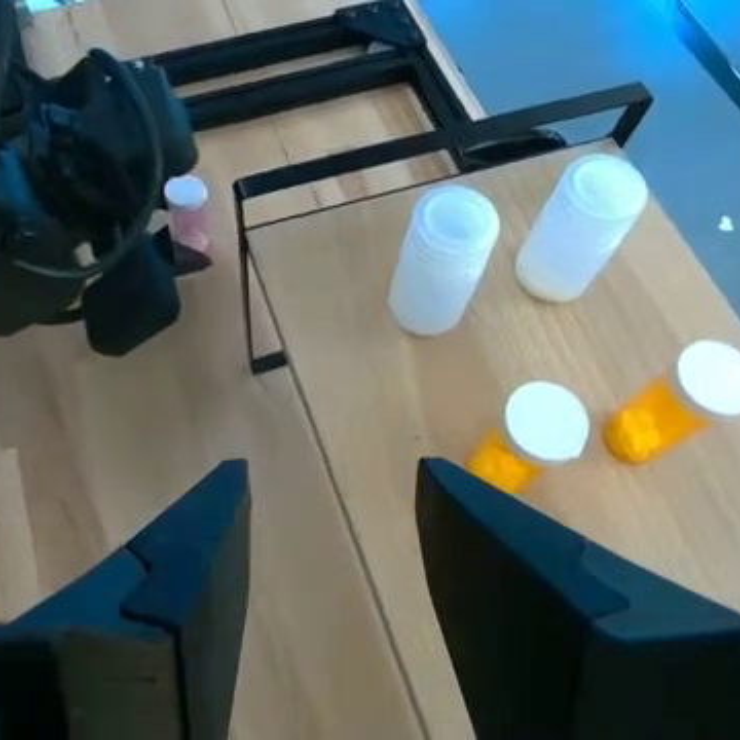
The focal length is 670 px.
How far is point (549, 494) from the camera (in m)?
0.253
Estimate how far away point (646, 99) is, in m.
0.309
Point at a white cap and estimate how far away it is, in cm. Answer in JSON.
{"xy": [547, 424], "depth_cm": 20.9}
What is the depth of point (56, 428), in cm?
42.6
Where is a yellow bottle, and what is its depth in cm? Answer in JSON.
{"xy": [708, 389], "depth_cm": 21.3}
